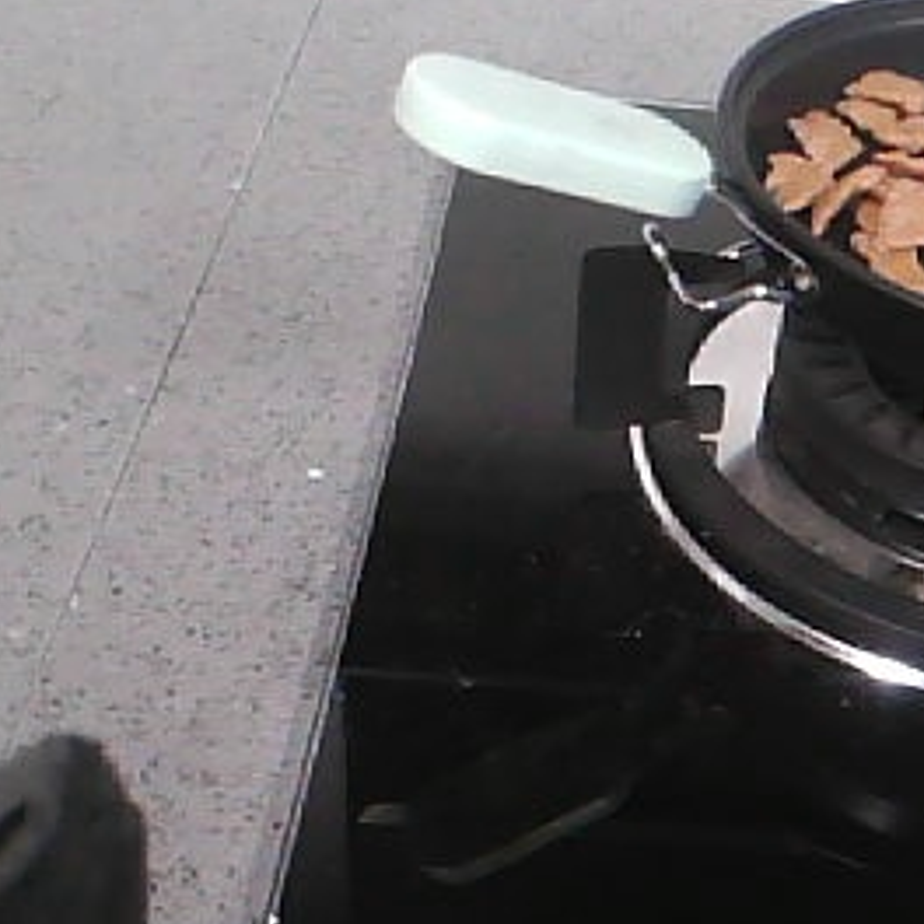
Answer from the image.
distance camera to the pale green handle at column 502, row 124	31.0 centimetres
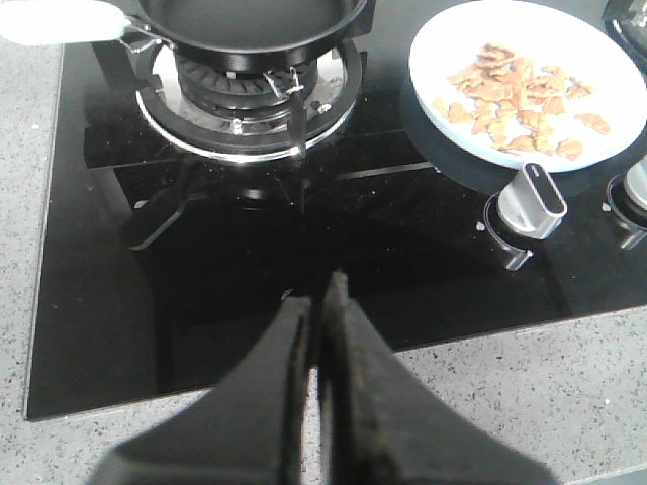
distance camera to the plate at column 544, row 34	43.4 centimetres
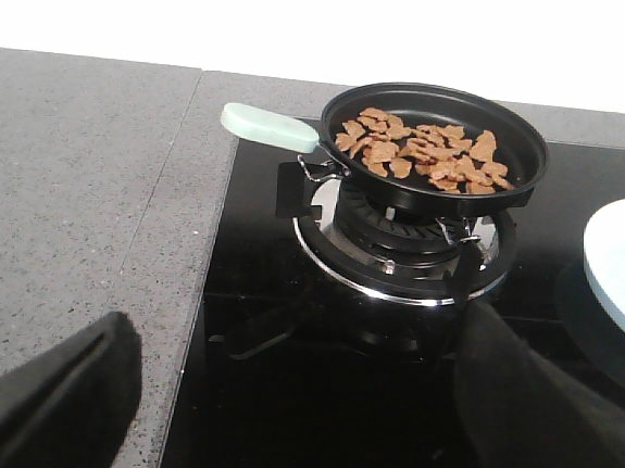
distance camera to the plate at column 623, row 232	44.2 centimetres
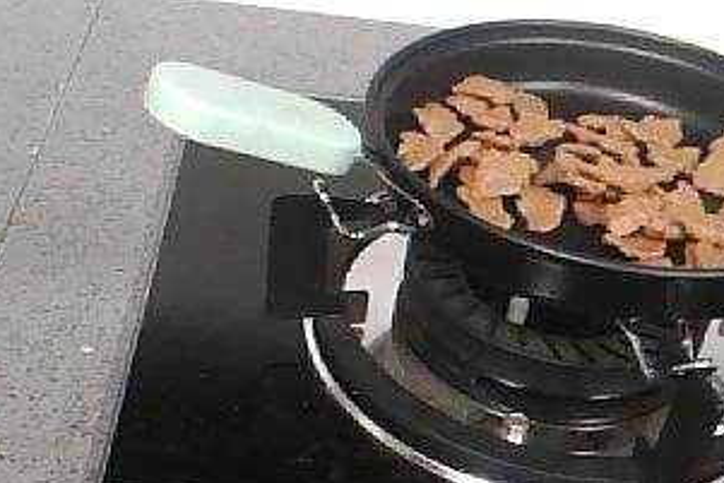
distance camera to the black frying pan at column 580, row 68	45.4 centimetres
